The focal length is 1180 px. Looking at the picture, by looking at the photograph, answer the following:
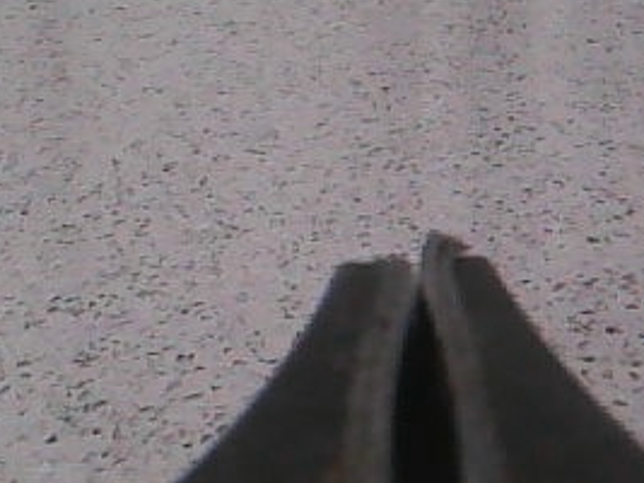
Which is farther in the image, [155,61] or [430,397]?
[155,61]

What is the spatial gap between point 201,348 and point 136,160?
0.090 meters

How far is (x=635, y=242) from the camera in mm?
276

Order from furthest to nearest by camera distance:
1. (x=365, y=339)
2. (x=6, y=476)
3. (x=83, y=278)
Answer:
(x=83, y=278), (x=6, y=476), (x=365, y=339)

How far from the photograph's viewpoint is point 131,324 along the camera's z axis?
26.8 centimetres

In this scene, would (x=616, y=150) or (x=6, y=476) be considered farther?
(x=616, y=150)

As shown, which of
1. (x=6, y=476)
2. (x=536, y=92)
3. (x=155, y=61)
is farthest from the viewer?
(x=155, y=61)

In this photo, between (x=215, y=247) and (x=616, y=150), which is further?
(x=616, y=150)

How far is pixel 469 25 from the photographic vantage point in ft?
1.295

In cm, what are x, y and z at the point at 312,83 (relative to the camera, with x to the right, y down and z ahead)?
(-0.3, -4.9, 36.5)

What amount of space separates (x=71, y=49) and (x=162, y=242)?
0.440ft

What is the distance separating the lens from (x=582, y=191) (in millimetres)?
297

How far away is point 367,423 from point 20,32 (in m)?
0.359

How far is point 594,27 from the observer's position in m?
0.384

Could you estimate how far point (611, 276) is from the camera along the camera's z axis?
0.265 m

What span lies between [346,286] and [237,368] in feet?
0.457

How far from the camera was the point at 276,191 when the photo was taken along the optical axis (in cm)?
31.0

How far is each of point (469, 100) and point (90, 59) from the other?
13.1 cm

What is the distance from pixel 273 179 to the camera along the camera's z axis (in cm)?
31.5

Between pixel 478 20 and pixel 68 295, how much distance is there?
0.184m

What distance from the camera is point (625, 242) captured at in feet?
0.907

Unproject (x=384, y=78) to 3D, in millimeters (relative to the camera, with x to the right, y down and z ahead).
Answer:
(19, -50, 365)

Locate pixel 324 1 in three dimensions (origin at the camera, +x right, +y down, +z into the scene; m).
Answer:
(0.000, -0.087, 0.425)
